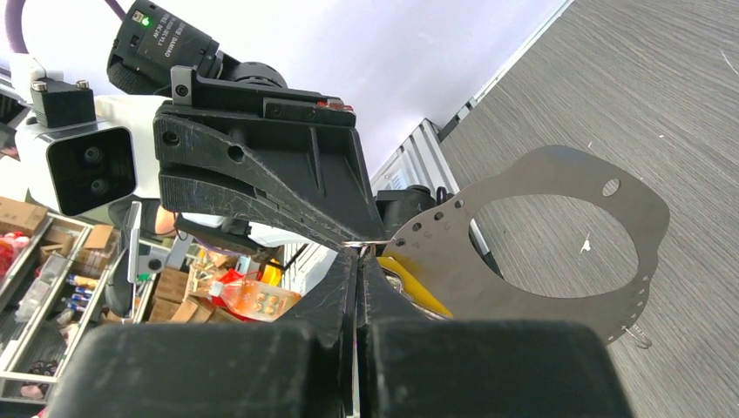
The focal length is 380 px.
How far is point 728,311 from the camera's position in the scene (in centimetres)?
28.3

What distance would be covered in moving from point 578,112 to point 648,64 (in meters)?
0.081

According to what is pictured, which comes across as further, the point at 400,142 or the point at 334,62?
the point at 400,142

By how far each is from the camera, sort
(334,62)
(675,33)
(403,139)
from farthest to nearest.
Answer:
(403,139) → (334,62) → (675,33)

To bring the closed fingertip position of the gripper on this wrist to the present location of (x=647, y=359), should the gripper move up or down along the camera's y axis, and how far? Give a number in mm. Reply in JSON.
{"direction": "down", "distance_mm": 104}

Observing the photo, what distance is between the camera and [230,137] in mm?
176

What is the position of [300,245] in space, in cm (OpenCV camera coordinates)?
(-17.5, 8.5, 102.1)

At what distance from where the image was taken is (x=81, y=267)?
3.379m

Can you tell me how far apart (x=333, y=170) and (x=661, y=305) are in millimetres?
313

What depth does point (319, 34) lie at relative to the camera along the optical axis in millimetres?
604

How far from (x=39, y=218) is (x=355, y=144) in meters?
4.298

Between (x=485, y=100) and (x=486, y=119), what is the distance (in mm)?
39

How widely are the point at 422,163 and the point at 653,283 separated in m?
0.420

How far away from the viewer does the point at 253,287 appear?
79.6 cm

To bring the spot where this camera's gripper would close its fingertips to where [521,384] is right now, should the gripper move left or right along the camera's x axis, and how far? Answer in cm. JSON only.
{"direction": "right", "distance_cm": 1.6}

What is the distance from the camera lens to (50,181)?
0.170 meters

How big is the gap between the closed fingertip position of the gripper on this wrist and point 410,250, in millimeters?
27

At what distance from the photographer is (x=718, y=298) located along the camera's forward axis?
29.0 centimetres

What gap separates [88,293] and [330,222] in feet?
13.214

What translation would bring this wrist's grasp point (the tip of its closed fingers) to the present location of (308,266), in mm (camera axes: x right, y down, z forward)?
(-134, 112, 775)

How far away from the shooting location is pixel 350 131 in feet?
0.666

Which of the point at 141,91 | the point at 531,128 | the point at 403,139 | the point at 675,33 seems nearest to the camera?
the point at 141,91

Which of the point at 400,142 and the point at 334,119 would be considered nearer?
the point at 334,119

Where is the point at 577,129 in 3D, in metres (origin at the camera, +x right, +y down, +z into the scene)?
(0.255, -0.101, 0.448)

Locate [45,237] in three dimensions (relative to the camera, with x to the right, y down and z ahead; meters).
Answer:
(-2.897, 0.214, 3.380)

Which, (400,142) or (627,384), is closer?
(627,384)

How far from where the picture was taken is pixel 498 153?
54.0cm
